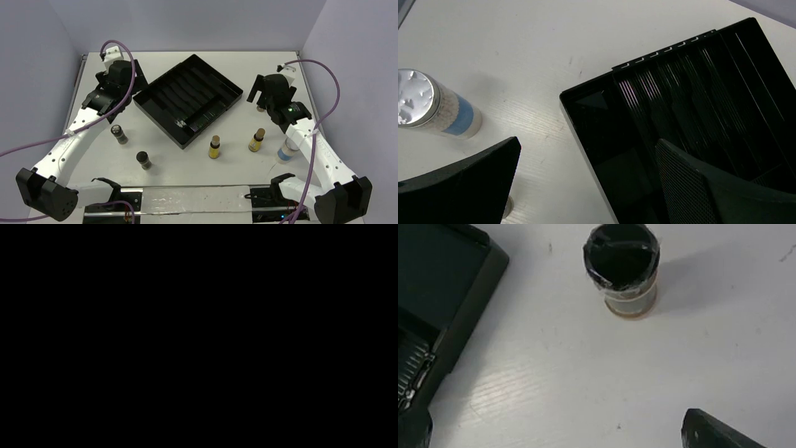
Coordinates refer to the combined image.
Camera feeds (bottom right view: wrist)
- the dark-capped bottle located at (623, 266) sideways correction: 33 millimetres right
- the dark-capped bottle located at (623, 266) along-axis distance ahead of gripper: 112 millimetres
